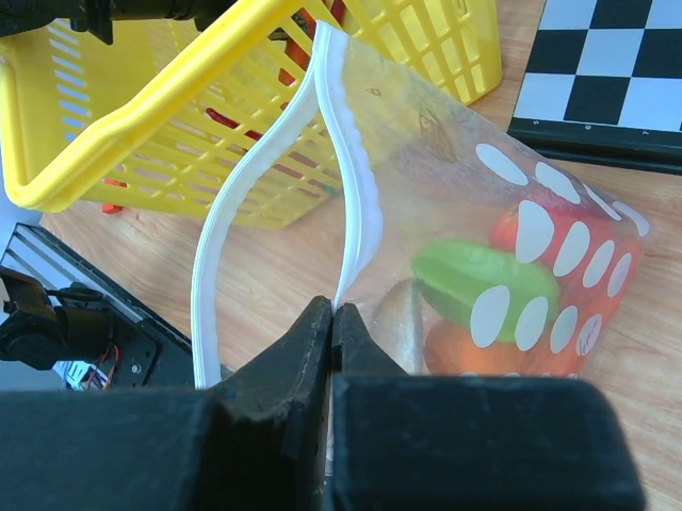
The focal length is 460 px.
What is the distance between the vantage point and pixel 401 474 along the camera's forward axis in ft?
0.098

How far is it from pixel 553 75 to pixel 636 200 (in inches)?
4.32

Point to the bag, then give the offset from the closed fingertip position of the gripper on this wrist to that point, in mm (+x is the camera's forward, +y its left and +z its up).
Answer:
(438,160), offset (31, -41, 55)

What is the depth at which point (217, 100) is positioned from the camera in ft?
0.813

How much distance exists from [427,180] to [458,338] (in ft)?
0.209

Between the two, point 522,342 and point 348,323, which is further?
point 522,342

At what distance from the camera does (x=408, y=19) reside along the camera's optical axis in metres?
0.279

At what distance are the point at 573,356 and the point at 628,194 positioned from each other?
0.136 m

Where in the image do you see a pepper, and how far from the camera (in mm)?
(481, 279), 186 mm

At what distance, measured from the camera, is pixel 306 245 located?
45.5cm

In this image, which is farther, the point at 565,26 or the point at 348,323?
the point at 565,26

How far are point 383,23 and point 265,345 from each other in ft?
1.030

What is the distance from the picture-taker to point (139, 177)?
295mm

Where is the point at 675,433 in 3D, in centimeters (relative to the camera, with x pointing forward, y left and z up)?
(28.7, -21.6, -11.5)

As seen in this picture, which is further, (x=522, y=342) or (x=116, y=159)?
(x=116, y=159)

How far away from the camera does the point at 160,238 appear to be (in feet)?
1.859

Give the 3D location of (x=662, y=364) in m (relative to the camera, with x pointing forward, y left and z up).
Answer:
(0.297, -0.214, -0.073)

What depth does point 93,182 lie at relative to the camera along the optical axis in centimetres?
26.4

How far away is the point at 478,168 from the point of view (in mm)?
196
